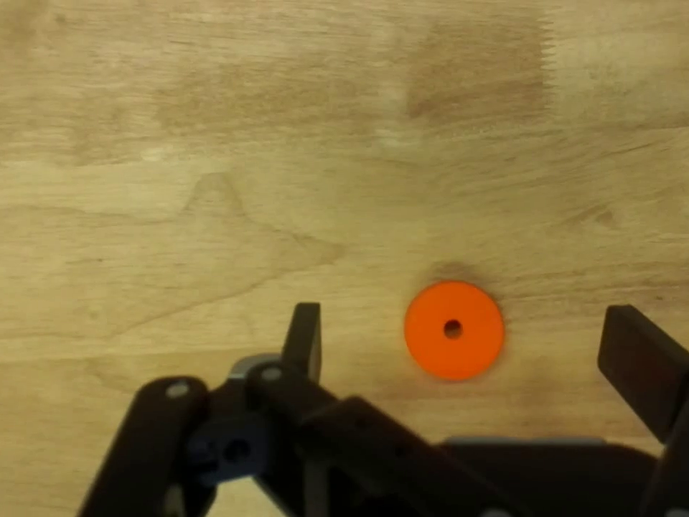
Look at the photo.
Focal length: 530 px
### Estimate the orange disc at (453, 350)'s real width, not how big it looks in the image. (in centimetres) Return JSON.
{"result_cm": 3.9}

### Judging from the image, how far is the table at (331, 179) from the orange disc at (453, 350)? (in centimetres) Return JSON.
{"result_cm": 8.3}

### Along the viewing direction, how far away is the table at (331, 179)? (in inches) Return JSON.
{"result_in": 8.4}

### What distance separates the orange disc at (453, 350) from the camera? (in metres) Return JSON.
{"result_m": 0.201}

